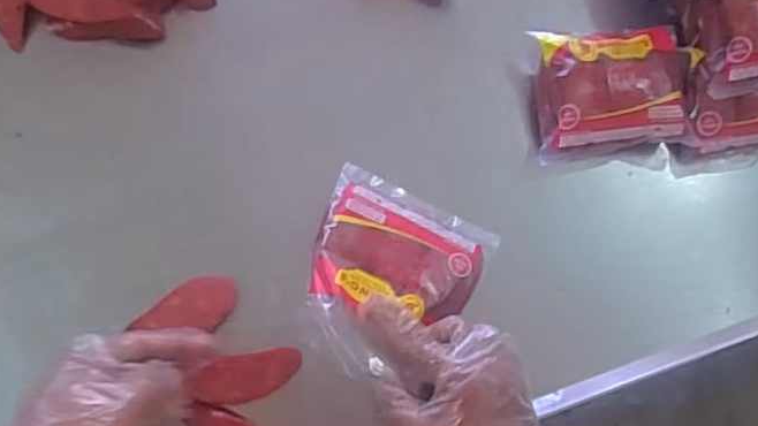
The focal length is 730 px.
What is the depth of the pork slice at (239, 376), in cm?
59.1
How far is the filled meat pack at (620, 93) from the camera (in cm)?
66.5
